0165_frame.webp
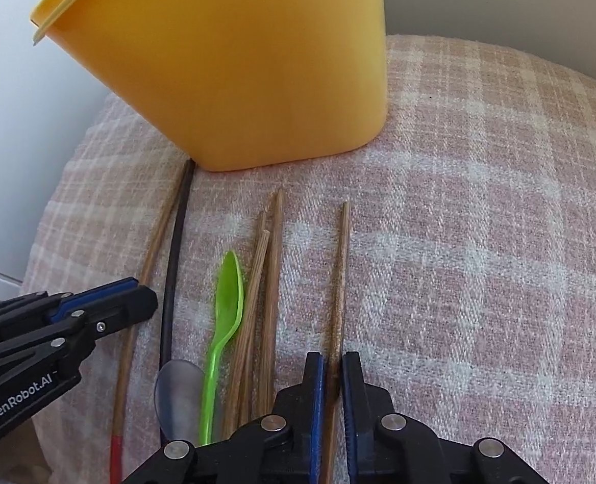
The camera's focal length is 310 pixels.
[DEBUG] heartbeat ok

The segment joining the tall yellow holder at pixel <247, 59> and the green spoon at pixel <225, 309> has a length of 104 mm.
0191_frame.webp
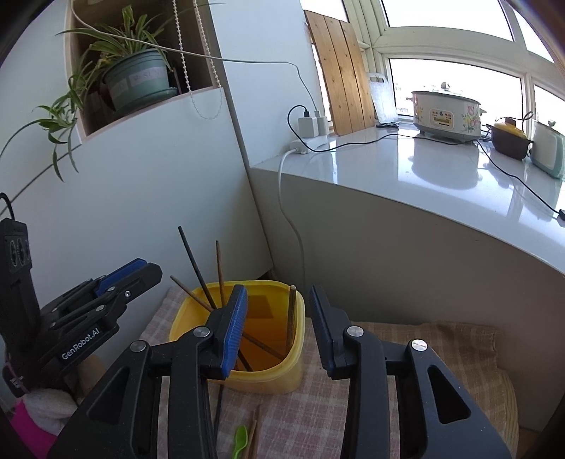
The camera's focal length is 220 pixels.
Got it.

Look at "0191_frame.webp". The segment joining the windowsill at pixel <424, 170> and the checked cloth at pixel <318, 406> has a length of 416 mm.
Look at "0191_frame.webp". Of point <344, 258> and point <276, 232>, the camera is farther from point <276, 232>.
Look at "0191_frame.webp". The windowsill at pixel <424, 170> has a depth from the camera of 316 mm.
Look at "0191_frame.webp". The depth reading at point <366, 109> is 655 mm.
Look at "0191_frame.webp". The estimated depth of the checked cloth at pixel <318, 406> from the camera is 219 mm.
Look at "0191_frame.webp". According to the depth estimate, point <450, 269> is 218 mm from the camera.
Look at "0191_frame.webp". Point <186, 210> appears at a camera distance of 428 mm.
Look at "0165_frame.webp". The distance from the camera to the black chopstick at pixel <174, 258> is 164 mm.
